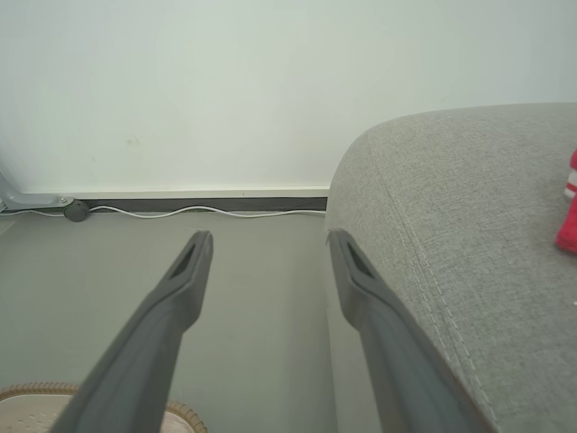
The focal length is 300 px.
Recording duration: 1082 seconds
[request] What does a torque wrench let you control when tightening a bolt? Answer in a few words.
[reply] The tightening torque applied
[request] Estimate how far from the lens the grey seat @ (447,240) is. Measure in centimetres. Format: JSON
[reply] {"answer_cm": 19}
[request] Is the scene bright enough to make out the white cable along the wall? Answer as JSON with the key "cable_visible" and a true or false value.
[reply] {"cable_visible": true}
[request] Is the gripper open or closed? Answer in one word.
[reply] Open
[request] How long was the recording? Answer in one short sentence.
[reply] The recording lasted 1082 seconds.
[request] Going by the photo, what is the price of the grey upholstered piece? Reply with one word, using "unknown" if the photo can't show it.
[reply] Unknown
